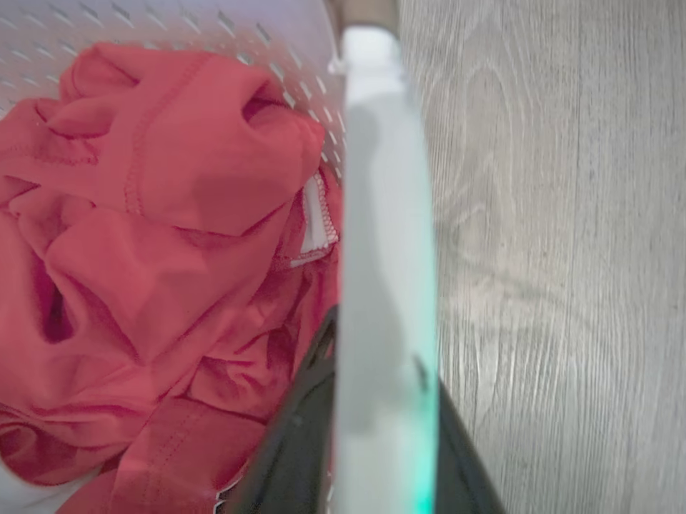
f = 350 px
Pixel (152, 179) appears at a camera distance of 11.7 centimetres.
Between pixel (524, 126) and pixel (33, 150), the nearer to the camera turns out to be pixel (33, 150).
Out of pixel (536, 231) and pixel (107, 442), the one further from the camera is pixel (536, 231).
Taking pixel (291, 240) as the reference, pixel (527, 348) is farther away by 8.8 centimetres.
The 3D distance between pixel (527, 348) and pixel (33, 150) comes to 29.6 centimetres.
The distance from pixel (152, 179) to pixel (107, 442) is 12.3 centimetres.
